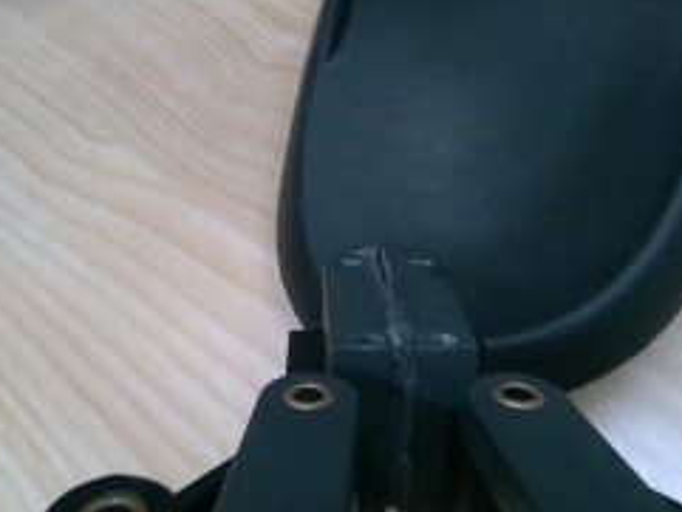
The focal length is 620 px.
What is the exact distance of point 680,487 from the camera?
110 mm

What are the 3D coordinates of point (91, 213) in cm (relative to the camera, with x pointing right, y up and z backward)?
(-7.1, 1.2, -17.4)

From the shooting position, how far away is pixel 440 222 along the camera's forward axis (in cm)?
12.8

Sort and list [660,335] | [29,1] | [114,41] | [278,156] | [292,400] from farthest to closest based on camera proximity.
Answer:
[29,1], [114,41], [278,156], [660,335], [292,400]

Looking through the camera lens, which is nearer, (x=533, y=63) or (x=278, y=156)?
(x=533, y=63)

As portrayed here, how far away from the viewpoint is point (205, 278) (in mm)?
154

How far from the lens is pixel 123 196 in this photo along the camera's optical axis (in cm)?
17.4

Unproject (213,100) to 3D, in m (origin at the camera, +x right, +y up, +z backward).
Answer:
(-0.039, 0.047, -0.186)

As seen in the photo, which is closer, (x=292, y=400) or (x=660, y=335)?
(x=292, y=400)

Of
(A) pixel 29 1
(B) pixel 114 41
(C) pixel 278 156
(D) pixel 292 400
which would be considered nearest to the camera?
(D) pixel 292 400

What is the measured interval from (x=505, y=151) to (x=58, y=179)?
13.1 cm

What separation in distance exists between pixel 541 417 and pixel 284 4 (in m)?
0.172

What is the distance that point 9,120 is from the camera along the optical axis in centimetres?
20.3

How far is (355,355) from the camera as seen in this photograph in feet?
0.256

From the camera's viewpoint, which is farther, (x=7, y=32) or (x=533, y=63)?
(x=7, y=32)

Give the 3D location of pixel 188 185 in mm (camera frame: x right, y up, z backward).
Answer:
(-43, 20, -172)

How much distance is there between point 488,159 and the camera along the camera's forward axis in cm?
13.5

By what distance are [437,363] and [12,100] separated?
19.3cm

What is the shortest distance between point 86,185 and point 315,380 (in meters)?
0.133

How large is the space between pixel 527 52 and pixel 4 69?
18.1 cm

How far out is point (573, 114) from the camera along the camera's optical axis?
5.15 inches

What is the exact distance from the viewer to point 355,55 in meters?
0.164
